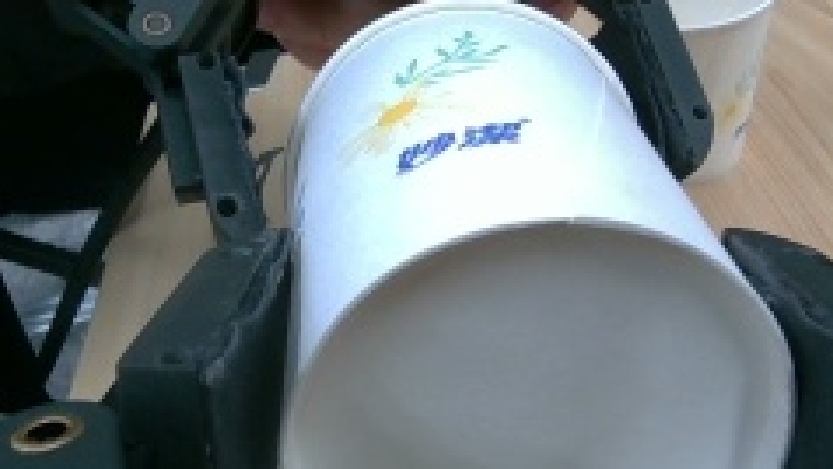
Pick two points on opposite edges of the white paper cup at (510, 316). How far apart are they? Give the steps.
Actual size ≈ 4.9 cm
Opposite edges: (295, 311), (774, 324)
Apparent size = √((774 − 295)² + (324 − 311)²) = 479 px
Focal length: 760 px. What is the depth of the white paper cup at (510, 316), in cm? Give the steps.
Distance from the camera = focal length × actual size ÷ apparent size = 760 × 4.9 ÷ 479 = 7.8 cm
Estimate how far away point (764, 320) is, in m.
0.08
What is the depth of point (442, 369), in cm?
7.7
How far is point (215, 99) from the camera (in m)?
0.13
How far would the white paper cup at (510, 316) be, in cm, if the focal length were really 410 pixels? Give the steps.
Distance from the camera = focal length × actual size ÷ apparent size = 410 × 4.9 ÷ 479 = 4.2 cm
